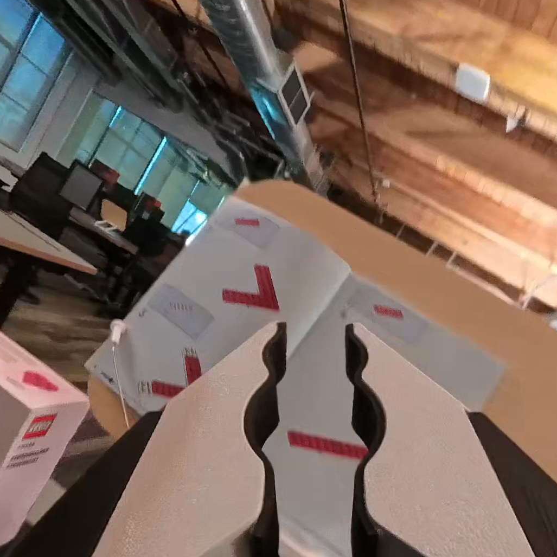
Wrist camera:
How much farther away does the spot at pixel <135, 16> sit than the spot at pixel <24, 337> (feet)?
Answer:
Approximately 9.6 ft.
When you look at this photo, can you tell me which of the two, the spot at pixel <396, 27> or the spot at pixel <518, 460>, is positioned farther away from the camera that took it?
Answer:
The spot at pixel <396, 27> is further.
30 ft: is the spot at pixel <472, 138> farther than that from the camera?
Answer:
nope
